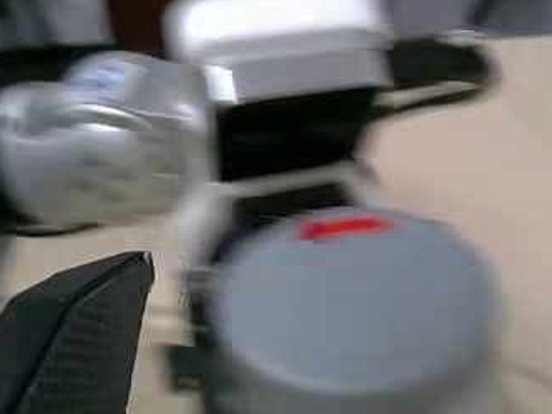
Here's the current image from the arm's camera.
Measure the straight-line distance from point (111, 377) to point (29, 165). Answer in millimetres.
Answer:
around 178 mm
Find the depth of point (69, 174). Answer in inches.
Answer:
around 9.8 in
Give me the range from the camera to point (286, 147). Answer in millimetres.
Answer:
around 174 mm
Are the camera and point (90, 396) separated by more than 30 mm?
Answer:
yes
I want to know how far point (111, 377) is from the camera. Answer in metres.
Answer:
around 0.087 m
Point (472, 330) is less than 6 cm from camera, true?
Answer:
no
